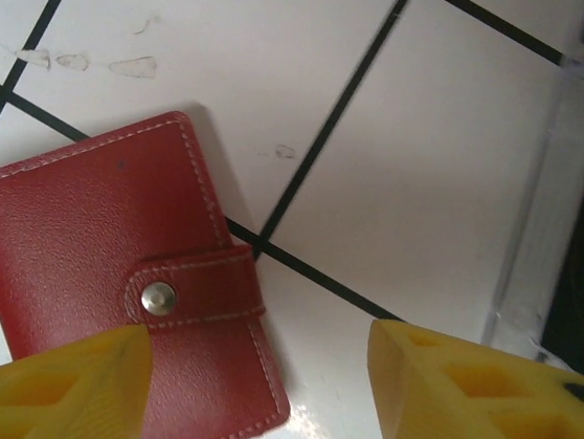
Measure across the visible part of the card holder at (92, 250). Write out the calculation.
Physical size ≈ 8.0 cm
Opposite edges: (7, 342), (253, 260)
Size in pixels = √((253 − 7)² + (342 − 260)²) = 259 px
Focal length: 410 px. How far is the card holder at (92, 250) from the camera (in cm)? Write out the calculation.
Distance from the camera = focal length × physical size ÷ size in pixels = 410 × 8.0 ÷ 259 = 12.7 cm
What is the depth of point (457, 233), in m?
0.135
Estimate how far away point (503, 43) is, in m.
0.132
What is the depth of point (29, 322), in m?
0.124
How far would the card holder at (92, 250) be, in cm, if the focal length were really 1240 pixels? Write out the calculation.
Distance from the camera = focal length × physical size ÷ size in pixels = 1240 × 8.0 ÷ 259 = 38.3 cm
